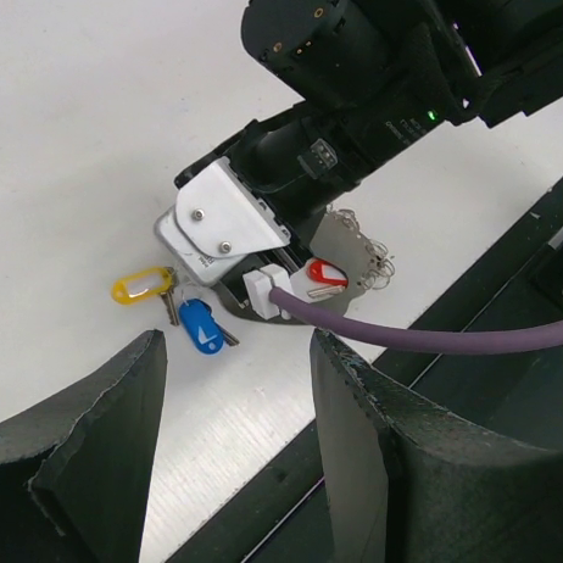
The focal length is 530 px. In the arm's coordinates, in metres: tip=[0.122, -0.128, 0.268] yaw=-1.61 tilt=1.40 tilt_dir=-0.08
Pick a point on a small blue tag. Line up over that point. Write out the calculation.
Small blue tag: pixel (195, 312)
Spot straight below the gripper: (172, 481)
Gap right in the image ≈ 0.009 m
Gap up in the image ≈ 0.126 m
Image right, in the arm's axes = (cos(yaw), sin(yaw)) = (cos(-1.61), sin(-1.61)) = (-0.039, -0.999)
Image up, in the arm's axes = (-sin(yaw), cos(yaw)) = (0.999, -0.039)
Move = gap right * image right + gap up * image up = 0.009 * (-0.039, -0.999) + 0.126 * (0.999, -0.039) = (0.126, -0.014) m
New position = tip + move = (0.122, -0.128) + (0.126, -0.014) = (0.248, -0.142) m
Length of the move = sqrt(0.126^2 + (-0.014)^2) = 0.127 m
Lined up before moving (within 0.02 m)? 0.127 >= 0.02, so no
